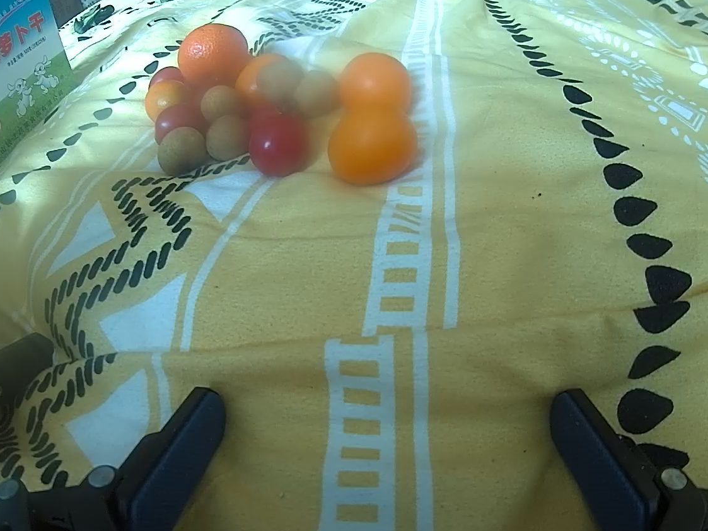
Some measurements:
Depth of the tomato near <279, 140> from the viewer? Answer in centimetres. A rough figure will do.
roughly 15 cm
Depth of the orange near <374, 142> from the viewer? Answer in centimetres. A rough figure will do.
roughly 14 cm
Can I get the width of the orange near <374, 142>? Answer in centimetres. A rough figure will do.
roughly 4 cm
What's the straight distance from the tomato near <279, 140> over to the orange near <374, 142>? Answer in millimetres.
roughly 43 mm
